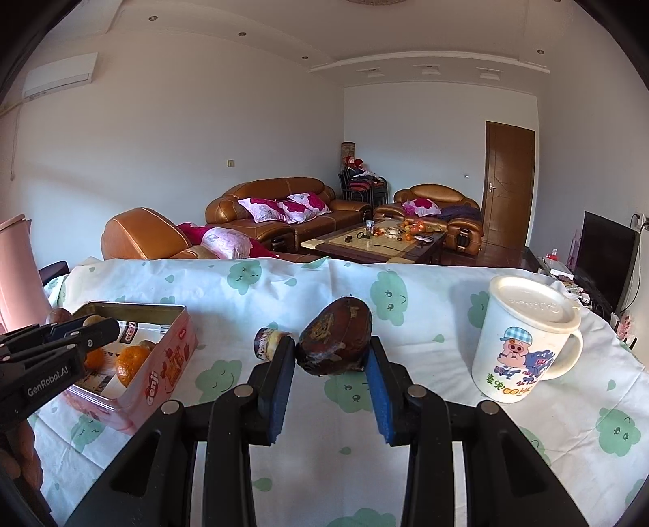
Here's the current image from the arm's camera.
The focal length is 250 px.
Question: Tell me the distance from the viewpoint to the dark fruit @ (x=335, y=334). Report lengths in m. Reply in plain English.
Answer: That's 0.11 meters.

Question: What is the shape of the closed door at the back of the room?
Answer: A tall rectangle

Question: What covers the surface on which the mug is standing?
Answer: The mug is standing on a white cloth patterned with green cloud-like faces.

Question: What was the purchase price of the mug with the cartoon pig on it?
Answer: The purchase price of the mug cannot be determined from the photo.

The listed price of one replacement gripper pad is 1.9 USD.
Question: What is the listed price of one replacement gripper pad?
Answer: 1.9 USD

